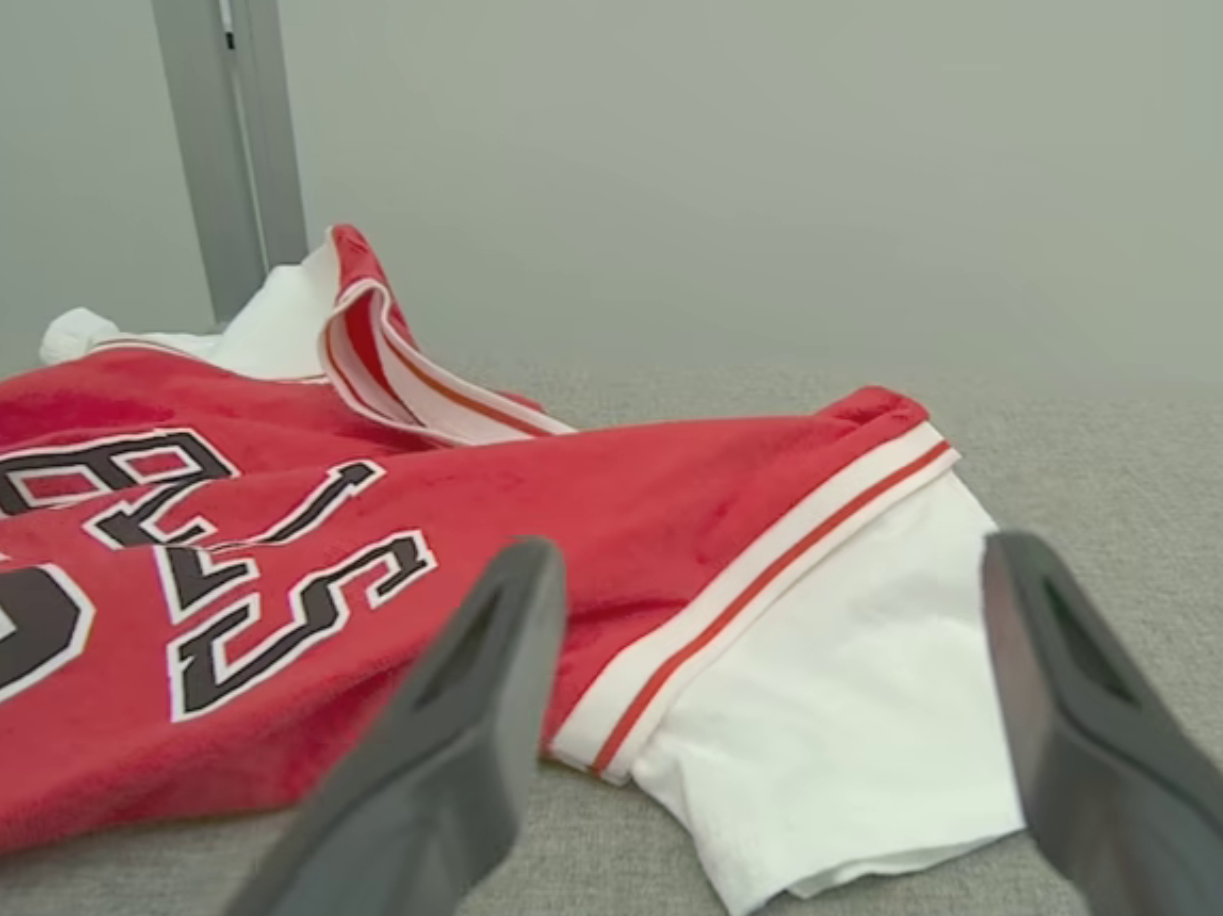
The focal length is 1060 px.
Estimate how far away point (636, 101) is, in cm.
68.6
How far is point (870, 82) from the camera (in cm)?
68.6
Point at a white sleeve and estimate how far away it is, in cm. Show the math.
Pixel: (823, 761)
Edge pixels: (776, 601), (959, 852)
Apparent size = √((959 − 776)² + (852 − 601)²) = 311 px
True size ≈ 7.7 cm
Depth = focal length × true size / apparent size = 1060 × 7.7 / 311 = 26.2 cm
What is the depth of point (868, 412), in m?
0.33
